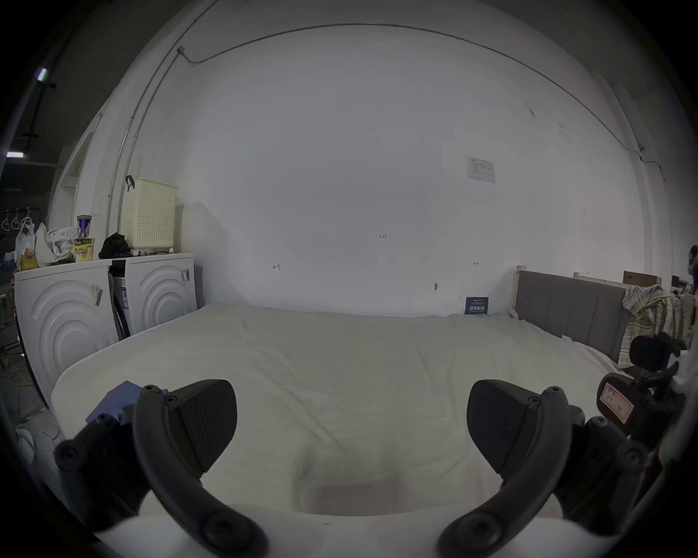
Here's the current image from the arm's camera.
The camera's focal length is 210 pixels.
> Any idea how far the spot at pixel (289, 253) is from the spot at pixel (296, 106) (millimetres)? Roughly is fine.
about 1069 millimetres
> How far back from the lens is the spot at pixel (199, 184) (millimetres)? Roughly is fine.
about 1210 millimetres
> How far does the spot at pixel (335, 233) lie from the point of view of this shot (millimetres)? Roughly is fine.
about 1192 millimetres
> How far back from the lens is the spot at pixel (381, 164) (millimetres)? Roughly is fine.
about 1123 millimetres
